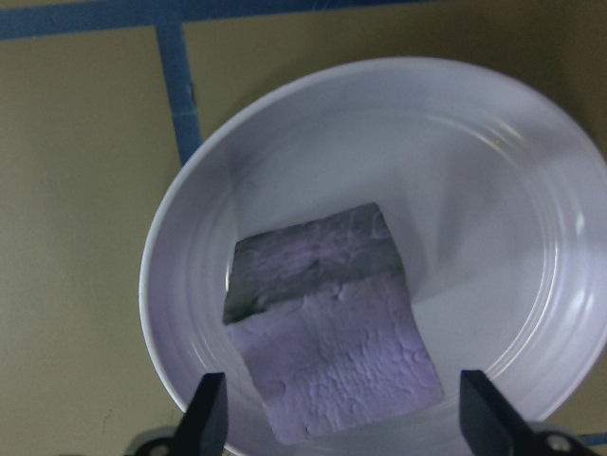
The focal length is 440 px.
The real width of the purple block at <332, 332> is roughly 5.6 cm.
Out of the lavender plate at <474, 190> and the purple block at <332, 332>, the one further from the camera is the lavender plate.
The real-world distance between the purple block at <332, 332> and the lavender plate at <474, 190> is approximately 9.3 cm.
